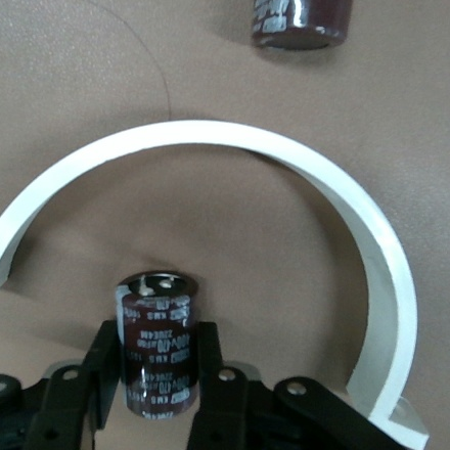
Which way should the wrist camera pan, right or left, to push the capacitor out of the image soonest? Right
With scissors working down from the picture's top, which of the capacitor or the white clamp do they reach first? The white clamp
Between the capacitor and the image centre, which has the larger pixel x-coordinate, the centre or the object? The centre
